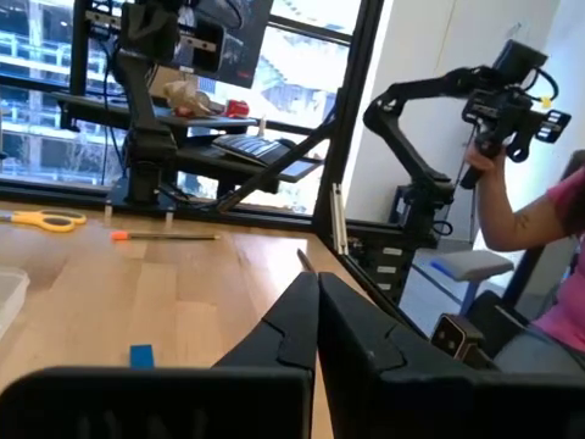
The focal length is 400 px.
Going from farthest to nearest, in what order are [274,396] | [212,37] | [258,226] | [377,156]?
[377,156] → [258,226] → [212,37] → [274,396]

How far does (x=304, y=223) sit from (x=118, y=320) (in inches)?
19.02

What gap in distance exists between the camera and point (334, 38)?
11.164 ft

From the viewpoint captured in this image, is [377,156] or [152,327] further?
[377,156]

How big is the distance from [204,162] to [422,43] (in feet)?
8.602

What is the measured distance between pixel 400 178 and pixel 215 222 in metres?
3.389

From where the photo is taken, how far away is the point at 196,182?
3.642ft

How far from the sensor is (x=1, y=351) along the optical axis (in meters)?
0.340

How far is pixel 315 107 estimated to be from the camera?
3453 millimetres

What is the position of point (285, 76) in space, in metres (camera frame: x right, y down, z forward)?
(-0.059, -1.205, 3.333)

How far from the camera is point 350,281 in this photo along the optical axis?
0.645 meters

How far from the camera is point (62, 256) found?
0.525 meters

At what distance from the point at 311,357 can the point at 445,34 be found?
138.86 inches

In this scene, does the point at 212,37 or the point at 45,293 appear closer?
the point at 45,293

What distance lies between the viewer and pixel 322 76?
3.383m

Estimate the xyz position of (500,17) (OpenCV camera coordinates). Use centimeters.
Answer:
(161.0, -156.5, 309.6)

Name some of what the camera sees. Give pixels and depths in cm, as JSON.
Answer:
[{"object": "yellow-handled scissors", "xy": [28, 220], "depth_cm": 60.2}, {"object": "dark pencil", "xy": [161, 235], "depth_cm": 65.0}]

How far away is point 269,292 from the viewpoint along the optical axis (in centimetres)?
55.0
